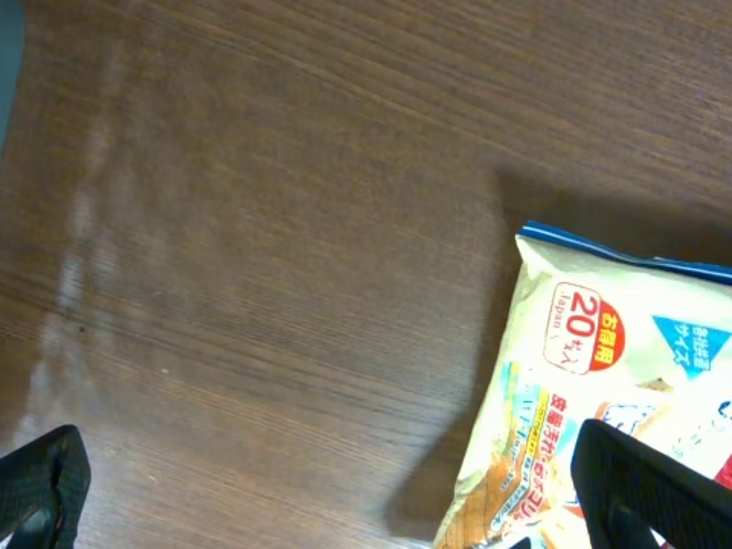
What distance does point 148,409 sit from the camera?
0.28 metres

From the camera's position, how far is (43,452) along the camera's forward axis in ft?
0.26

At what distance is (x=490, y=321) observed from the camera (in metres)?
0.27

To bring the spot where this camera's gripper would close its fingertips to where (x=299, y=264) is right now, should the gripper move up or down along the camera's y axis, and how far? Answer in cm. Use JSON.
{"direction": "up", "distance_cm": 3.9}

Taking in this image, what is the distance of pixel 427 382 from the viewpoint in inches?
10.79

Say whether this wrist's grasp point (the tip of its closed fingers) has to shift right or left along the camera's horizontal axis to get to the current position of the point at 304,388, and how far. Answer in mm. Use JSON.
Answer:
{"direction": "left", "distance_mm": 28}

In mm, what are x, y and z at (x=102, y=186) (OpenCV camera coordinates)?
(-138, -46, 251)

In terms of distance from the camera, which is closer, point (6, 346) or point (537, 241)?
point (537, 241)

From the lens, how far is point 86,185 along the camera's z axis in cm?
25.1

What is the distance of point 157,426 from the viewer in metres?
0.28

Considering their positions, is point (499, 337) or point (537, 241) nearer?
point (537, 241)

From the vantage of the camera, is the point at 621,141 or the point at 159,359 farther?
the point at 159,359

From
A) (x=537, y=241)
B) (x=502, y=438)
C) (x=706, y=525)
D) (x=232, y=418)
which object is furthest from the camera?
(x=232, y=418)

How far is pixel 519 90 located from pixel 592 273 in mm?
94

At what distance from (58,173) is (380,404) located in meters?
0.21

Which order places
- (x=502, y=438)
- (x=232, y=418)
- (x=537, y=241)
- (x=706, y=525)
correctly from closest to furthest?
(x=706, y=525) → (x=537, y=241) → (x=502, y=438) → (x=232, y=418)

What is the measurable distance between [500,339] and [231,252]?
15.1cm

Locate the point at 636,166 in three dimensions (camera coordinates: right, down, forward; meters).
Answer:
(0.133, -0.053, 0.251)

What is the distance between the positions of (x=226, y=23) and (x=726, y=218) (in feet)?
0.87

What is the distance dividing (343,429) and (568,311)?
0.14 m

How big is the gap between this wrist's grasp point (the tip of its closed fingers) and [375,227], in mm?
172

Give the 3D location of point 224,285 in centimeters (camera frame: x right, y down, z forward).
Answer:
(-7.6, 0.6, 26.2)

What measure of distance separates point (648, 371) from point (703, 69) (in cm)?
14.5

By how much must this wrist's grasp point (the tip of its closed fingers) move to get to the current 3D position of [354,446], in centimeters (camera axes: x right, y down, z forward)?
(0.0, 6.4, 18.7)

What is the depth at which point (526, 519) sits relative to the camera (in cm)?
24.4

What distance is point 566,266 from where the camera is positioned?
0.23 m

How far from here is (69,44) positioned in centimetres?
23.6
